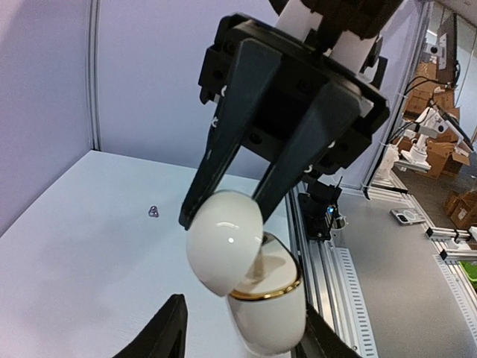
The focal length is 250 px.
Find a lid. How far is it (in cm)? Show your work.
Pixel: (223, 242)
Endpoints: (190, 224), (255, 257)
Apparent span = sqrt((255 - 190)**2 + (257 - 224)**2) = 73 px
Physical span ~ 1.9 cm
Distance from the camera = focal length * physical span / apparent span = 250 * 1.9 / 73 = 6.5 cm
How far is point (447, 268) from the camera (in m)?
0.567
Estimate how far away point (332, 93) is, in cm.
9.7
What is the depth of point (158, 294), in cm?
42.9
